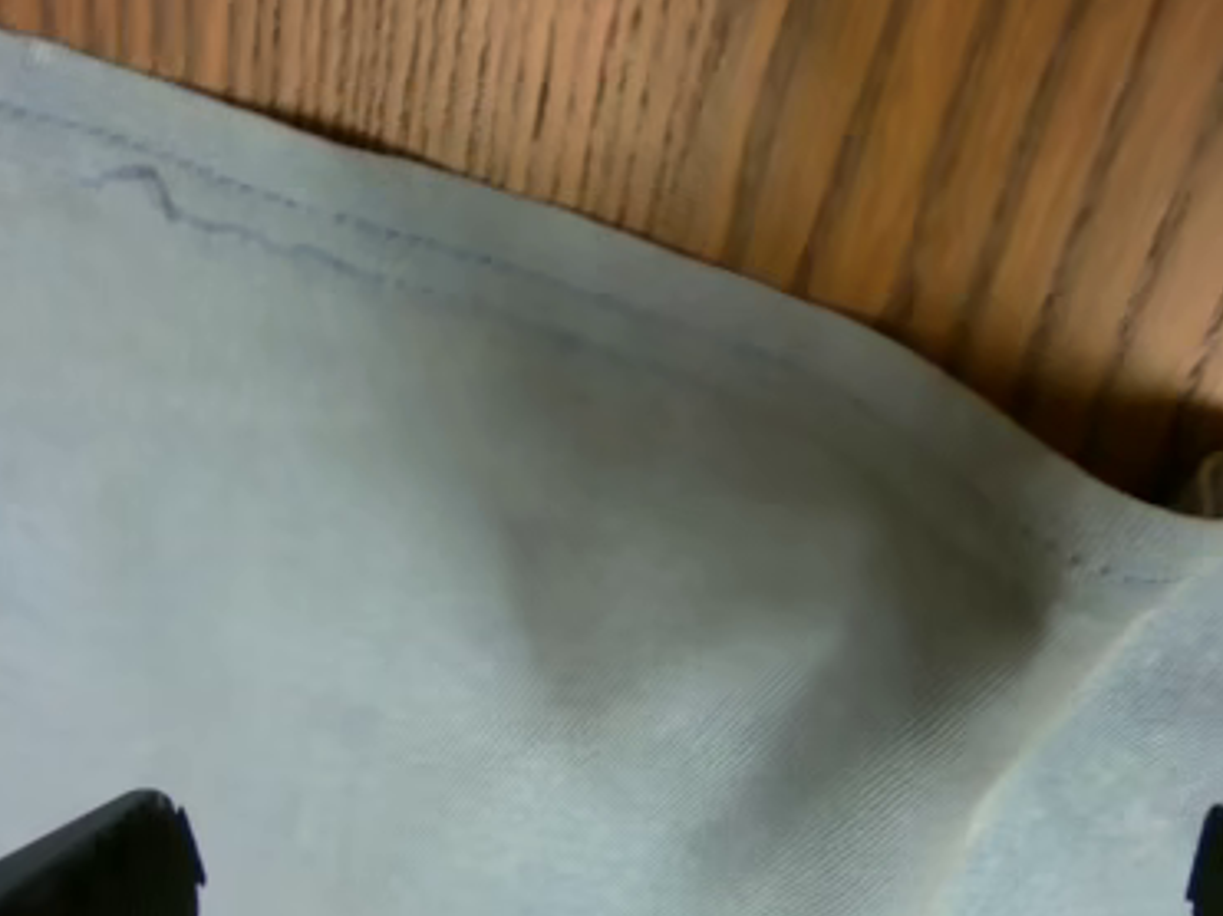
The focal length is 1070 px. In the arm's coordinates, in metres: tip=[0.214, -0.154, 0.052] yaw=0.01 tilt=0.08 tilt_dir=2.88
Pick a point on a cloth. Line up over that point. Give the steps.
Cloth: at (235, 476)
Going straight down, the gripper lands at: (729, 535)
Offset right in the image ~ -0.072 m
Offset up in the image ~ 0.006 m
Image right, in the arm's axes = (cos(yaw), sin(yaw)) = (cos(0.01), sin(0.01)) = (1.000, 0.010)
Image up, in the arm's axes = (-sin(yaw), cos(yaw)) = (-0.010, 1.000)
Move = offset right * image right + offset up * image up = -0.072 * (1.000, 0.010) + 0.006 * (-0.010, 1.000) = (-0.072, 0.005) m
Goal = tip + move = (0.214, -0.154) + (-0.072, 0.005) = (0.142, -0.149) m
Length of the move = sqrt((-0.072)**2 + 0.005**2) = 0.072 m
Lined up already (within 0.02 m)? 0.072 >= 0.02, so no
